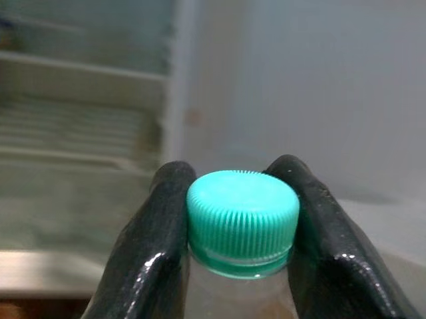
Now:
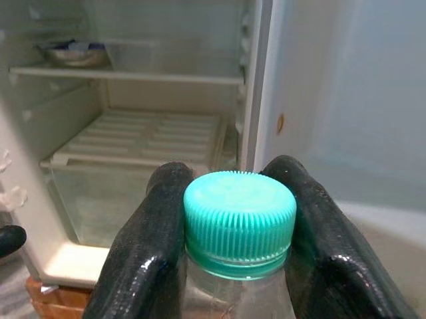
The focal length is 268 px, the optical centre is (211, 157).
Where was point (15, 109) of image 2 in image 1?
out of view
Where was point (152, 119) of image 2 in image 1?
[70, 111]
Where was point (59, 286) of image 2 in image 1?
out of view
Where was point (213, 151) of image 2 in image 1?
[136, 144]
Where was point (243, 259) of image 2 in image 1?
moved
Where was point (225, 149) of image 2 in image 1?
[149, 143]
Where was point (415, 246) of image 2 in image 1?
hidden
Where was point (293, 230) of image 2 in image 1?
on the gripper
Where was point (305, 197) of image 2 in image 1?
on the gripper
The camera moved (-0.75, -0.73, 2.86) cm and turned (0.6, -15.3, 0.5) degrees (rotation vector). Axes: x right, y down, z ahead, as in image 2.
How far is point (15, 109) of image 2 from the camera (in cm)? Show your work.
Match in image 1: out of view, so can't triangulate
Depth ~ 49.2 cm
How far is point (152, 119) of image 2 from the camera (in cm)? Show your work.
Match in image 1: (70, 111)
Lens distortion: small
With the camera's turn undone = (70, 111) rotated by (-0.6, 15.3, -0.5) degrees = (152, 119)
Parallax in x = 152 - 152 = 0 px, too small to triangulate
Depth ~ 69.0 cm
